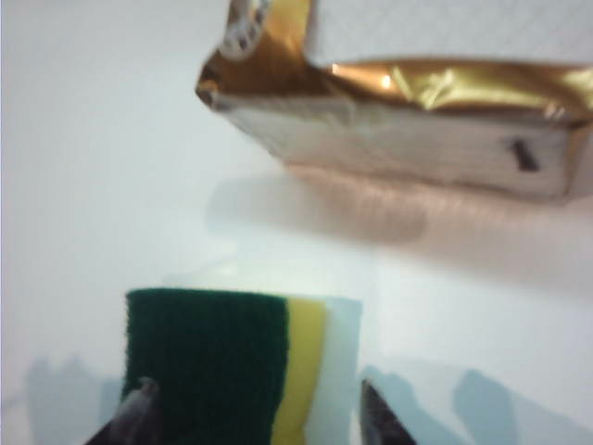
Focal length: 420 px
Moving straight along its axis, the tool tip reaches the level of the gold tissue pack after 2.0 centimetres.
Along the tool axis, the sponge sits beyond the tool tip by 2.7 centimetres.
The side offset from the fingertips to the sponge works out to 1.3 centimetres left.
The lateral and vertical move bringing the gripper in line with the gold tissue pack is 4.7 centimetres right and 5.4 centimetres up.
